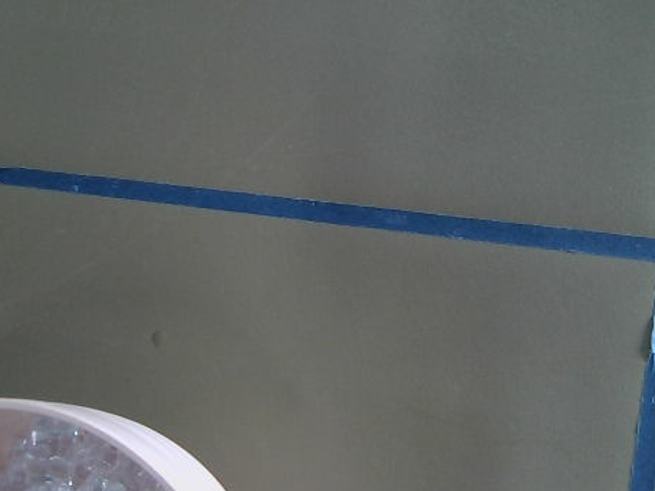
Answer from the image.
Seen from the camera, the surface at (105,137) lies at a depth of 350 mm.
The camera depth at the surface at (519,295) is 297 mm.
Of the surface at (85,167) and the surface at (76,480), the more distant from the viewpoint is the surface at (85,167).
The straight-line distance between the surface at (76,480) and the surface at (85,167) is 157 mm.
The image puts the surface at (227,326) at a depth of 327 mm.
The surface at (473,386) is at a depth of 298 mm.
